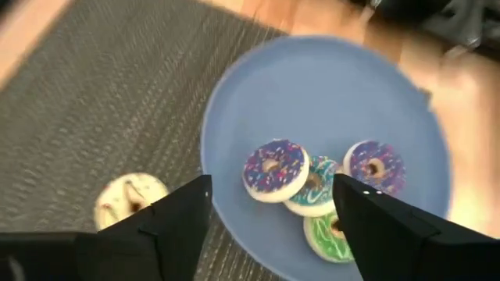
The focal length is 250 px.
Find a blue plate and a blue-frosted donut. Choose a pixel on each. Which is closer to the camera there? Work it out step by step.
Blue plate: pixel (309, 90), depth ≈ 21.1 cm
Blue-frosted donut: pixel (373, 165), depth ≈ 18.1 cm
Depths: 18.1 < 21.1
Answer: blue-frosted donut
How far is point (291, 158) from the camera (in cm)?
16.3
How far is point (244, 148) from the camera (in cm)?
18.6
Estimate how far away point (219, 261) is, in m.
0.168
